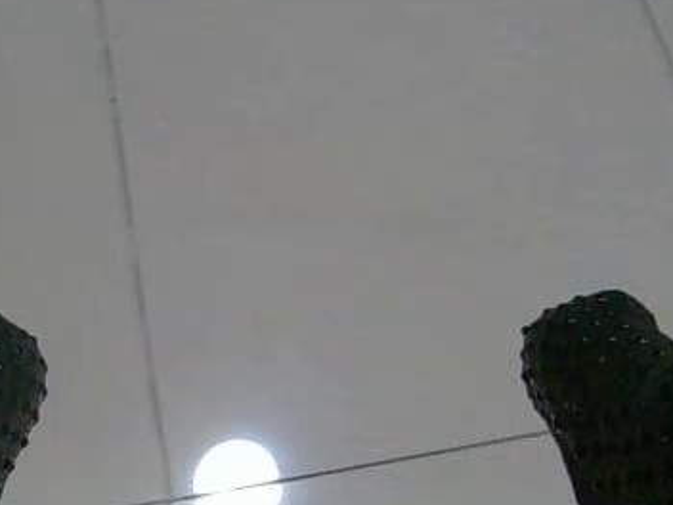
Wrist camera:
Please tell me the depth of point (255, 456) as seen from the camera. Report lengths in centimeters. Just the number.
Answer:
63.6
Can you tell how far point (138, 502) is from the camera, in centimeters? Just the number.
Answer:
61.6
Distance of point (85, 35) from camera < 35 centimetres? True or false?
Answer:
False
